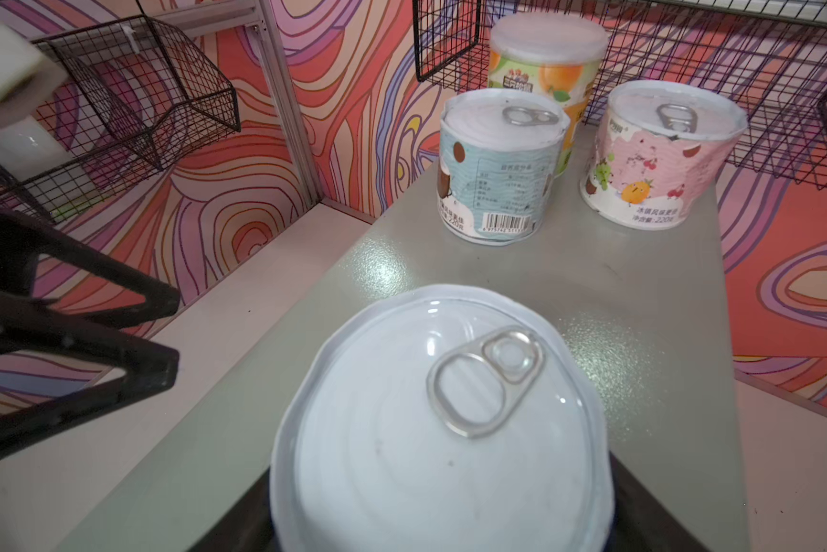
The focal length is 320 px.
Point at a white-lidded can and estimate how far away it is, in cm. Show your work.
Pixel: (440, 445)
Endpoints: (283, 418), (604, 418)
Size in pixels = 604 − 283 = 321 px
True size ≈ 7.2 cm
Distance = focal length × true size / size in pixels = 320 × 7.2 / 321 = 7.2 cm
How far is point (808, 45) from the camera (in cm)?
31.5
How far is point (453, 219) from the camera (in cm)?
20.8
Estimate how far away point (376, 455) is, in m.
0.067
